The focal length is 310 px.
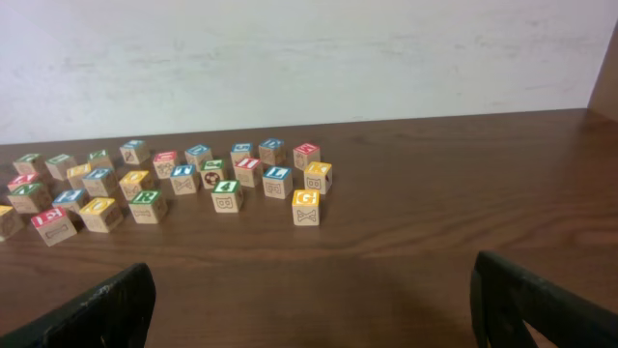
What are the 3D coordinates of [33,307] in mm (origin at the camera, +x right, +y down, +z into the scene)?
(-256, 127, 292)

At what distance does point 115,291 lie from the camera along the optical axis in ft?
0.25

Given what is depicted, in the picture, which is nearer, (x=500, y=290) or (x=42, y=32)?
(x=500, y=290)

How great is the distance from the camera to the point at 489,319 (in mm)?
87

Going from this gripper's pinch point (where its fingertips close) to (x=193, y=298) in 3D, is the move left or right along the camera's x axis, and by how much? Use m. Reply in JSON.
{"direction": "left", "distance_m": 0.104}

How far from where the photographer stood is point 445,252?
315 millimetres

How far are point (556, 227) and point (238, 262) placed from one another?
0.34 m

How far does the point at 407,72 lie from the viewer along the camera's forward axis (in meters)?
0.57

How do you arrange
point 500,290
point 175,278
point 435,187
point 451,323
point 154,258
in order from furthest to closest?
point 435,187
point 154,258
point 175,278
point 451,323
point 500,290

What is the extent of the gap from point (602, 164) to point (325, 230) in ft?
1.31

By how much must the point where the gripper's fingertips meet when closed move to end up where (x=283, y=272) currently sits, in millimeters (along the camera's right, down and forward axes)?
(-22, 63, 214)

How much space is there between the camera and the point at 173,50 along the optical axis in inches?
21.56

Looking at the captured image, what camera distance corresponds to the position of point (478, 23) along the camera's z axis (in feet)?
1.74

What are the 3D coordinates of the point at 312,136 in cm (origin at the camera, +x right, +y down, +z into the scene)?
(1.2, -6.5, 56.8)

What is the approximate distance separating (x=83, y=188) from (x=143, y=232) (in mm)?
158

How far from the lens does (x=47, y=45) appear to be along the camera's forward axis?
54.1 centimetres

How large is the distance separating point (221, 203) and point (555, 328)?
36.0 cm

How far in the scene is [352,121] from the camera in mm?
618

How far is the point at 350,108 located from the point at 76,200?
0.46 m

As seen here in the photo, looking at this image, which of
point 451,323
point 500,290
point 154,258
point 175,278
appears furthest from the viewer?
point 154,258

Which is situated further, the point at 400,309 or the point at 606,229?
the point at 606,229

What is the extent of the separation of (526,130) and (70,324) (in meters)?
0.65

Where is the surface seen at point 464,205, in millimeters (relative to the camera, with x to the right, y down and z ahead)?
(192, 40, 376)

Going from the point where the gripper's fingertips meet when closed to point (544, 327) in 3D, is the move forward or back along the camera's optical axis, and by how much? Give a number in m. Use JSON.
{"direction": "back", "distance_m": 0.028}

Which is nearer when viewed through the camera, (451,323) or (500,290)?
(500,290)

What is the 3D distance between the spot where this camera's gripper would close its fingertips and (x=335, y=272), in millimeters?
220

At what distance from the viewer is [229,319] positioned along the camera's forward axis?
268 mm
